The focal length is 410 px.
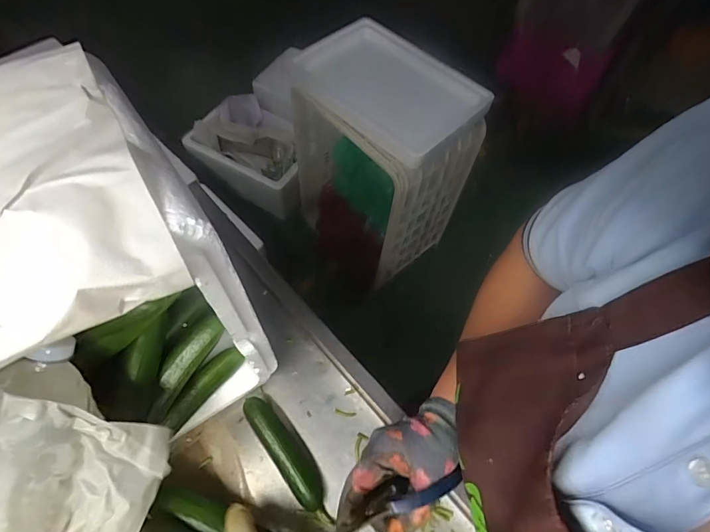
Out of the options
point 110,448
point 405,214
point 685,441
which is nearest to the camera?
point 685,441

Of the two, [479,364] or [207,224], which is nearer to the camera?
[207,224]

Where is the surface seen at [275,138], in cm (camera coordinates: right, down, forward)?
(-29.7, -47.8, 151.5)

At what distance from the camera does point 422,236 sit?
1.33m

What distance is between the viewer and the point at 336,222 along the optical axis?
142.1 cm

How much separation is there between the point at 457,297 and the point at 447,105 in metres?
0.77

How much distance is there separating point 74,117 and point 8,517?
0.26 metres

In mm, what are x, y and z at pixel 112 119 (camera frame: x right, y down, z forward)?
(-148, -89, 246)

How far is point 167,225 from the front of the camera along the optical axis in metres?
0.21

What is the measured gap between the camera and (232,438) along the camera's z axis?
44.0 centimetres

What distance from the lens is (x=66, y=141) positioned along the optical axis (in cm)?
23.1

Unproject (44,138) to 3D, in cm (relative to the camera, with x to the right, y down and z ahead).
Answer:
(-17.8, -7.4, 23.2)

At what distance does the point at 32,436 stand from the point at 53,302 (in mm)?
140

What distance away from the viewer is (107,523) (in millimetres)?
300

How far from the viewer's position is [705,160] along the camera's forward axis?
209 millimetres

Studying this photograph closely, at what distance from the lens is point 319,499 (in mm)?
405

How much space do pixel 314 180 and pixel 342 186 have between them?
0.11m

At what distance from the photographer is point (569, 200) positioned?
0.33 m

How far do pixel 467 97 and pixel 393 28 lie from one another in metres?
0.35

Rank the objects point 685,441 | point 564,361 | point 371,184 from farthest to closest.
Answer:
point 371,184, point 564,361, point 685,441

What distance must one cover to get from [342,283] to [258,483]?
1.06 metres

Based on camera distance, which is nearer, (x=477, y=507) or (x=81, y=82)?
(x=81, y=82)

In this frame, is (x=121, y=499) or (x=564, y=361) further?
(x=121, y=499)
